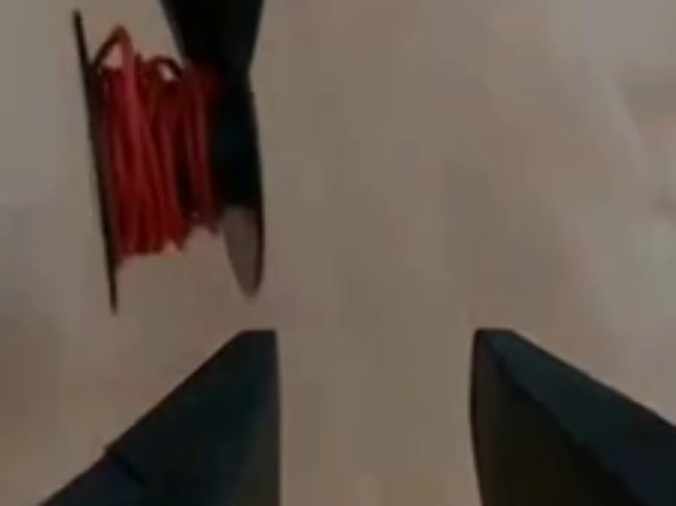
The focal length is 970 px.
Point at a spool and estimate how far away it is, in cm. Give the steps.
Position in the image: (159, 156)
Opposite edges: (93, 163), (253, 140)
Span in pixels = sqrt((253 - 93)^2 + (163 - 140)^2) = 162 px
Actual span ≈ 3.6 cm
Distance = focal length * actual span / span in pixels = 970 * 3.6 / 162 = 21.6 cm
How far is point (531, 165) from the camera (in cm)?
35.6
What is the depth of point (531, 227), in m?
0.340
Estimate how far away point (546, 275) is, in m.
0.330
